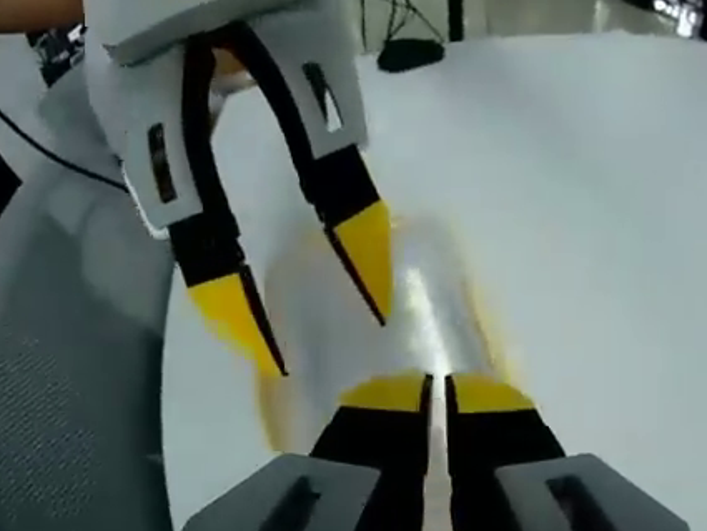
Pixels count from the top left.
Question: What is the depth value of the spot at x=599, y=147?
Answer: 11.0 inches

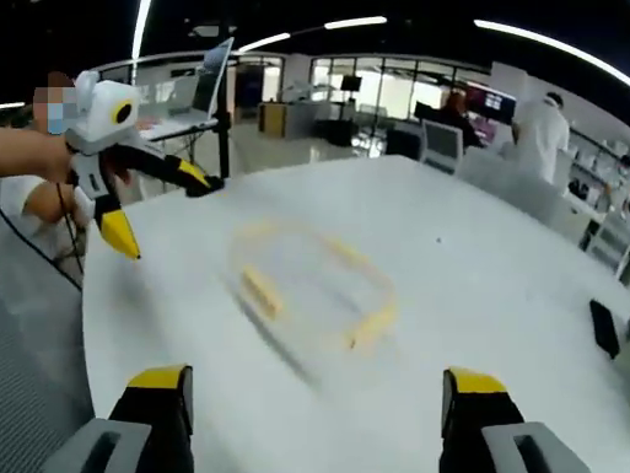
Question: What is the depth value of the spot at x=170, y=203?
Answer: 20.4 inches

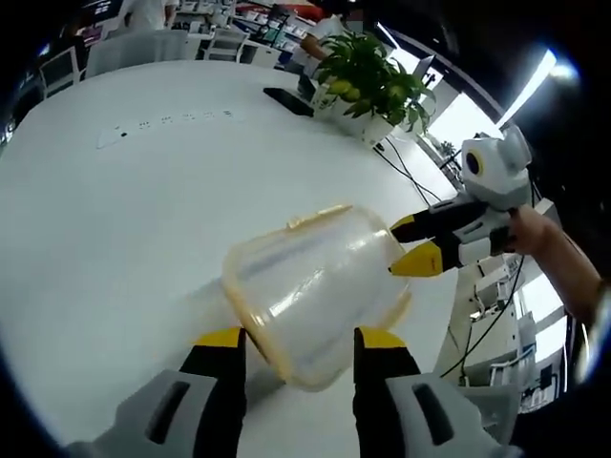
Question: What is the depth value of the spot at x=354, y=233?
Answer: 6.8 inches

